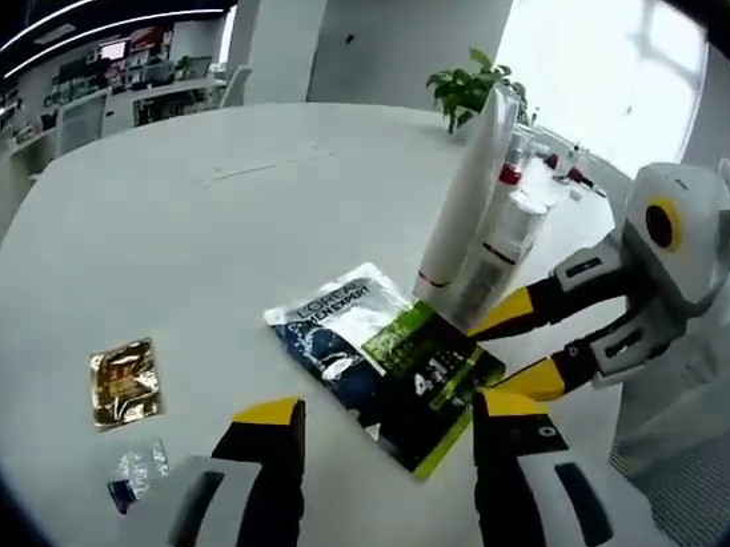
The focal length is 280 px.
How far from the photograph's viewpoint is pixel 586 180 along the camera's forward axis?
1.033 m

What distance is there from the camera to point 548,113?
1672mm

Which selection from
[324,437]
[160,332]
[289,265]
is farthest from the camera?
[289,265]

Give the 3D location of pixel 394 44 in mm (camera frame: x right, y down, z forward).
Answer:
(256, -2372, 2202)

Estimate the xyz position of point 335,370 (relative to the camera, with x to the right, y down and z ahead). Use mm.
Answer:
(-21, 66, 184)

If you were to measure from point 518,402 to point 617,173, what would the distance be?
7.926 feet

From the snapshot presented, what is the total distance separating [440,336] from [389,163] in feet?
1.322

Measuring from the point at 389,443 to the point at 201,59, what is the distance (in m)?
4.034

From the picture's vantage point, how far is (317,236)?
29.9 centimetres

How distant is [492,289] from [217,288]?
8.83 inches

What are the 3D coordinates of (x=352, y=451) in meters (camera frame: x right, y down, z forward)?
(-0.010, 0.107, 0.146)

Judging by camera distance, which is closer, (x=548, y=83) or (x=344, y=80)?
(x=548, y=83)

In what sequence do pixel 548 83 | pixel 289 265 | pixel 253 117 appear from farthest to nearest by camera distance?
pixel 548 83 → pixel 253 117 → pixel 289 265

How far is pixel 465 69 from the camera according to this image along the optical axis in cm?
192.7

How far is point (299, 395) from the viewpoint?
0.168 meters

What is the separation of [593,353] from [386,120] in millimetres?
983

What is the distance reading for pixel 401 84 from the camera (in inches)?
93.72

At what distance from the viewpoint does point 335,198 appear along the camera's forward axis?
0.368 meters

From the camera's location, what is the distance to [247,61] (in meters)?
1.933

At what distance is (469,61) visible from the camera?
186.6 cm

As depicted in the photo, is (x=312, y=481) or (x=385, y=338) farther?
(x=385, y=338)

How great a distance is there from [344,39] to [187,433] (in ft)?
12.181

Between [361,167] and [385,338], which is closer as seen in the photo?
[385,338]
